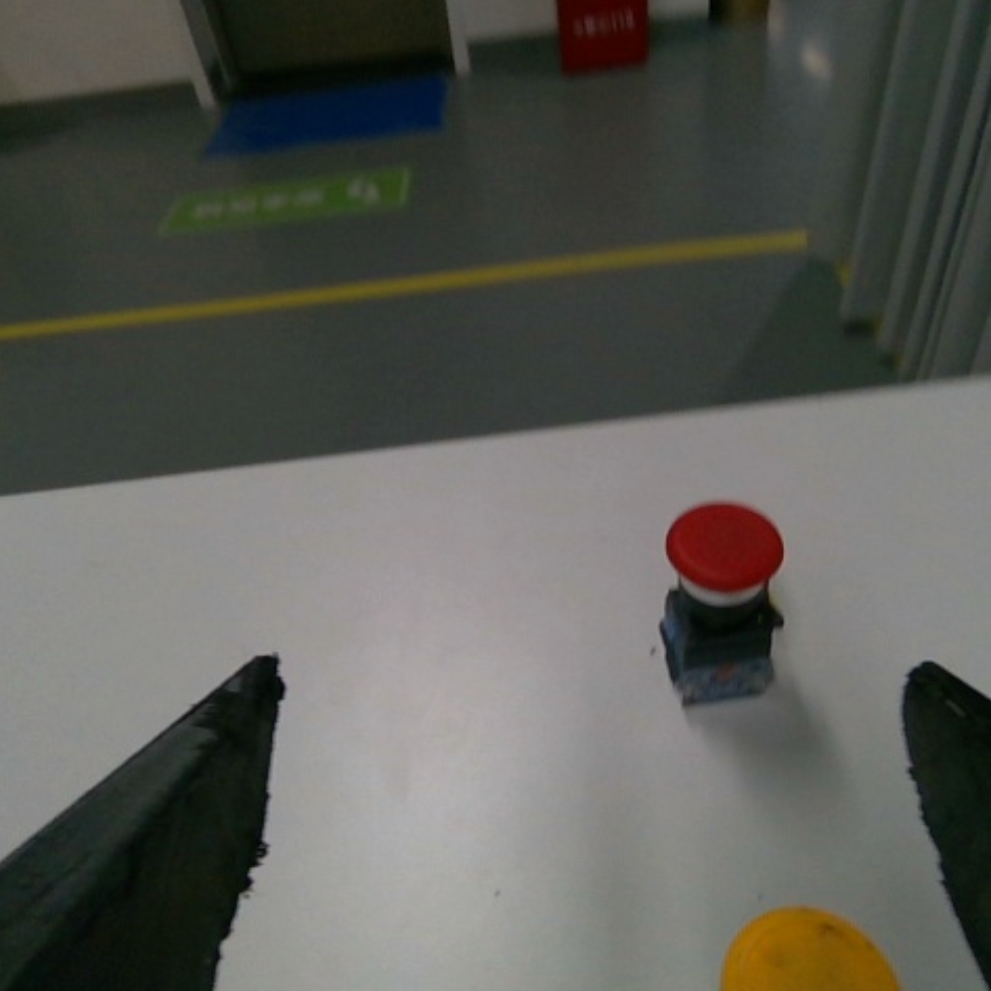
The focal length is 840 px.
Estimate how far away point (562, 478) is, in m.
0.433
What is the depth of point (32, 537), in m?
0.441
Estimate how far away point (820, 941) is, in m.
0.189
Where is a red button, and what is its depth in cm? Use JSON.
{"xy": [723, 545], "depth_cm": 28.4}
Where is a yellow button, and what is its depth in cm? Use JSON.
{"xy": [793, 948], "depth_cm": 18.9}
